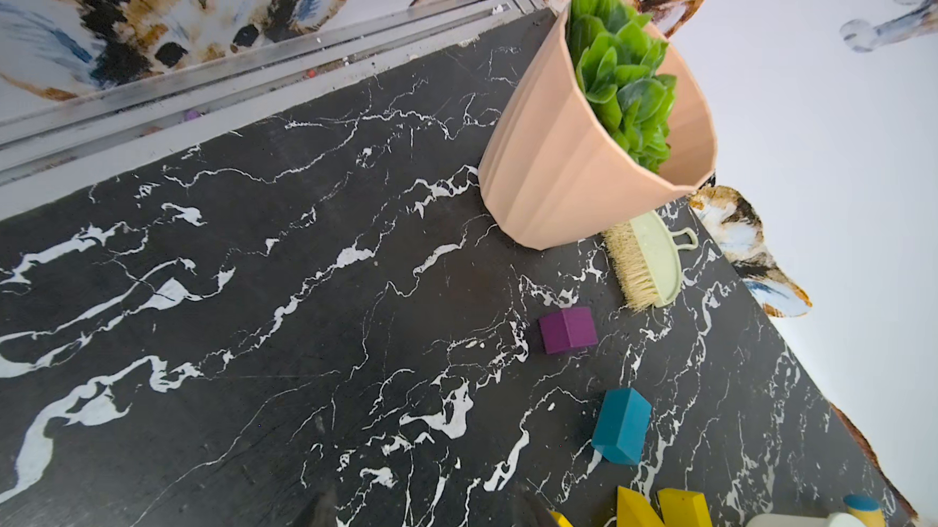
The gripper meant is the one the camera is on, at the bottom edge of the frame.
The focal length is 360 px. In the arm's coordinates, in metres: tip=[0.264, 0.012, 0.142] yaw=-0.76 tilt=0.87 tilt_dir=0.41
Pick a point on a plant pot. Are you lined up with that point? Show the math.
Plant pot: pixel (563, 184)
Spot straight below the gripper: (331, 467)
Gap right in the image: about 0.119 m
Gap up in the image: about 0.160 m
Image right, in the arm's axes = (cos(yaw), sin(yaw)) = (cos(-0.76), sin(-0.76)) = (0.725, -0.689)
Image up, in the arm's axes = (-sin(yaw), cos(yaw)) = (0.689, 0.725)
Move = gap right * image right + gap up * image up = 0.119 * (0.725, -0.689) + 0.160 * (0.689, 0.725) = (0.197, 0.034) m
Target = tip + move = (0.264, 0.012) + (0.197, 0.034) = (0.461, 0.046) m
Distance to move = sqrt(0.197^2 + 0.034^2) = 0.200 m
Lined up (within 0.02 m)? 0.200 >= 0.02, so no
